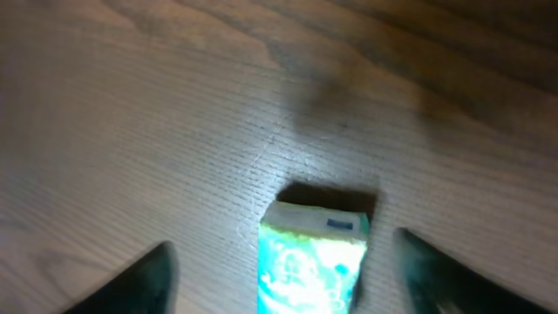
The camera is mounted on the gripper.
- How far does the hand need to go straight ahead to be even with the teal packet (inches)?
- 1.1 inches
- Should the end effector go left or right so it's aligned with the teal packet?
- right
